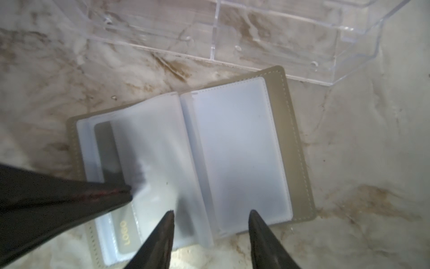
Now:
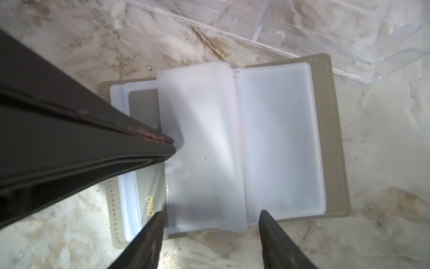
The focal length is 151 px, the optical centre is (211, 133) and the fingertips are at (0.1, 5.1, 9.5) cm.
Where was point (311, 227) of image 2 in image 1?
[285, 232]
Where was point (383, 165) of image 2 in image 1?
[351, 164]
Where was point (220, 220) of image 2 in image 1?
[192, 236]
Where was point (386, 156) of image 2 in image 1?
[354, 155]
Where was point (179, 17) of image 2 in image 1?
[138, 46]
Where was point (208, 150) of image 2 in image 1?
[168, 176]
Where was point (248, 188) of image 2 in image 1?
[213, 206]
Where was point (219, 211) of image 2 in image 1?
[189, 227]
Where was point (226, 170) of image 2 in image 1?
[188, 192]
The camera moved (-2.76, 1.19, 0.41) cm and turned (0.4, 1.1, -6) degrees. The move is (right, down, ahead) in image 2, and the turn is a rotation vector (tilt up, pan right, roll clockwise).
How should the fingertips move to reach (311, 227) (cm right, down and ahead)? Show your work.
In image 1: (285, 232)
Lens distortion: small
Corrected for the turn = (285, 232) rotated by (-0.4, -1.1, 6) degrees = (271, 240)
Disparity in x = 271 - 311 = -40 px
Pixels from centre = 271 - 211 = 60 px
Depth = (focal length * move right - pixels from centre * move ahead) / disparity = (151 * (-2.76) - 60 * 0.41) / (-40) = (-416.76 - 24.6) / (-40) = -441.36 / (-40) = 11.0 cm
Right of the camera ~ 7.3 cm
Down from the camera ~ 6.4 cm
From the fingertips = (right, down, depth) - fingertips = (7.3, 6.4, 11.0) - (0.1, 5.1, 9.5) = (7.2, 1.3, 1.5) cm
Would closing now pinch that exact spot? no
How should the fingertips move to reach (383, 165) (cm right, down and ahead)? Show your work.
In image 1: (351, 164)
Lens distortion: small
Corrected for the turn = (351, 164) rotated by (-0.4, -1.1, 6) degrees = (342, 179)
Disparity in x = 342 - 383 = -41 px
Pixels from centre = 342 - 211 = 131 px
Depth = (focal length * move right - pixels from centre * move ahead) / disparity = (151 * (-2.76) - 131 * 0.41) / (-41) = (-416.76 - 53.71) / (-41) = -470.47 / (-41) = 11.5 cm
Right of the camera = (x - centre x) * depth / focal length = (383 - 211) * 11.5 / 151 = 13.1 cm
Down from the camera = (y - centre y) * depth / focal length = (165 - 133) * 11.5 / 151 = 2.4 cm
From the fingertips = (right, down, depth) - fingertips = (13.1, 2.4, 11.5) - (0.1, 5.1, 9.5) = (13.0, -2.7, 2.0) cm
Would closing now pinch that exact spot? no
